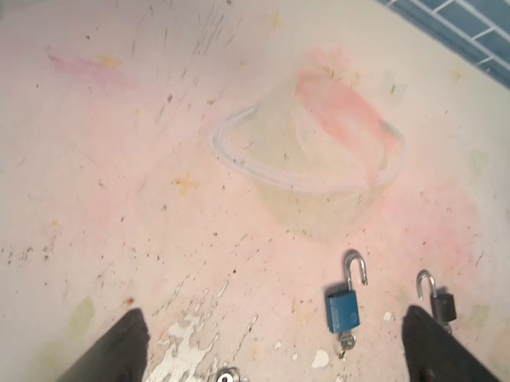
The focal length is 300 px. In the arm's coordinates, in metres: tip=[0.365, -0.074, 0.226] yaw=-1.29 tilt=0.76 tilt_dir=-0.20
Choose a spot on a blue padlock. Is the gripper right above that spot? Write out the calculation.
Blue padlock: at (341, 302)
Spot straight below the gripper: (176, 247)
Offset right in the image ≈ 0.179 m
Offset up in the image ≈ -0.063 m
Image right, in the arm's axes = (cos(yaw), sin(yaw)) = (cos(-1.29), sin(-1.29)) = (0.277, -0.961)
Image up, in the arm's axes = (-sin(yaw), cos(yaw)) = (0.961, 0.277)
Move = offset right · image right + offset up · image up = 0.179 · (0.277, -0.961) + (-0.063) · (0.961, 0.277) = (-0.011, -0.189) m
Goal = tip + move = (0.365, -0.074) + (-0.011, -0.189) = (0.354, -0.263) m
Distance to move = √((-0.011)² + (-0.189)²) = 0.189 m
Lined up (within 0.02 m)? 0.189 ≥ 0.02, so no
